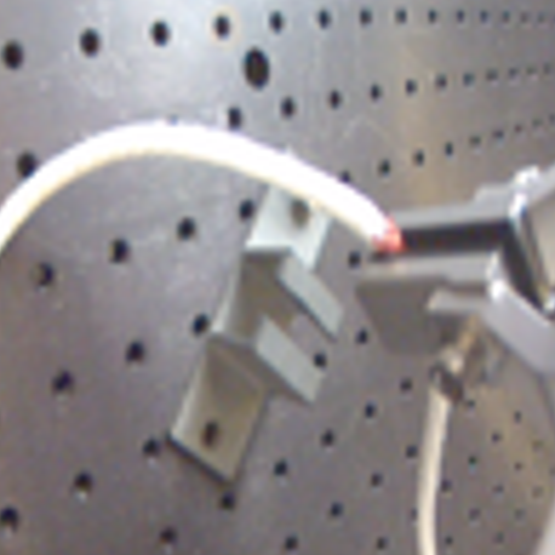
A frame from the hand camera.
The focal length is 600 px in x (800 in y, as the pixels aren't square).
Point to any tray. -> I don't see any tray in this image.
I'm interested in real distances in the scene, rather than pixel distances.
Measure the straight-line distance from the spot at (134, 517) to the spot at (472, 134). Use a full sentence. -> The real-world distance between the spot at (134, 517) and the spot at (472, 134) is approximately 21.5 cm.
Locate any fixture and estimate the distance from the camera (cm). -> (260, 334), 18.0 cm
